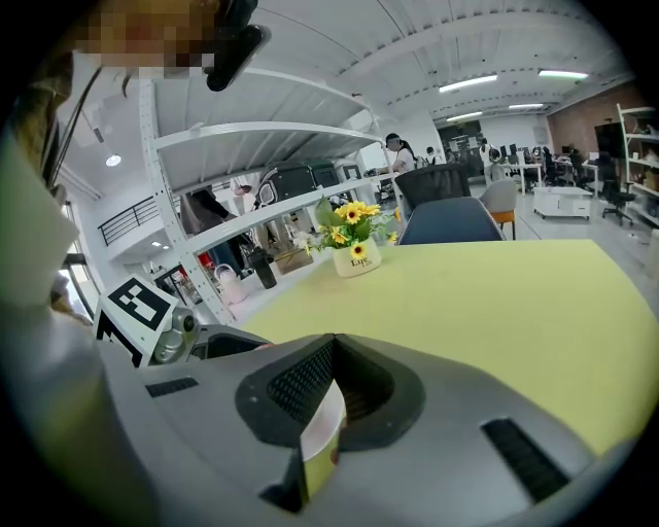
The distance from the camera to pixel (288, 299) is 0.410 m.
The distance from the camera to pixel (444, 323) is 0.183 m.
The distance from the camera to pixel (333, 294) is 0.352 m.
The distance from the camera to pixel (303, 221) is 4.483 m.
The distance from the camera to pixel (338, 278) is 0.411 m.
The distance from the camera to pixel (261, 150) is 0.897 m.
